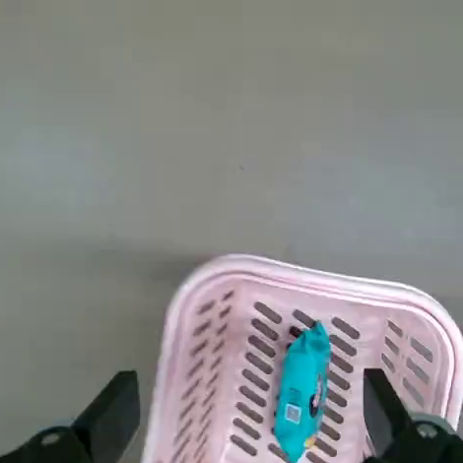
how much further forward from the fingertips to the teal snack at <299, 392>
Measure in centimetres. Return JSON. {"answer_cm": 18.4}
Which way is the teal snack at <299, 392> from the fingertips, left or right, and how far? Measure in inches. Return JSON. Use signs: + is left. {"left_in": -1.2}
